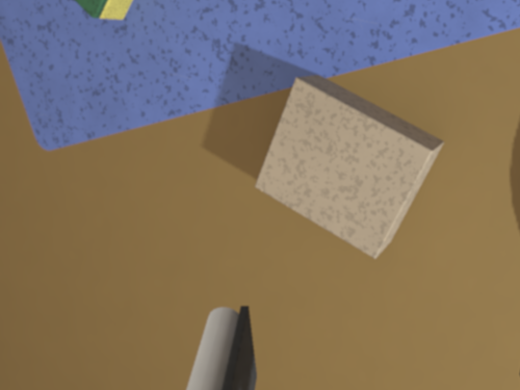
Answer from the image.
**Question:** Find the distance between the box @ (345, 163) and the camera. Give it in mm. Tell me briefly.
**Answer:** Approximately 356 millimetres.

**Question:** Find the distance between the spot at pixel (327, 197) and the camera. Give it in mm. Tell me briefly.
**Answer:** Approximately 369 millimetres.

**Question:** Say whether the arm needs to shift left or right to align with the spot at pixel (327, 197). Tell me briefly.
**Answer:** Left, judging by the image.

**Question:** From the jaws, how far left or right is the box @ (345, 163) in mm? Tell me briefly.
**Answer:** About 3 millimetres to the left, I think.

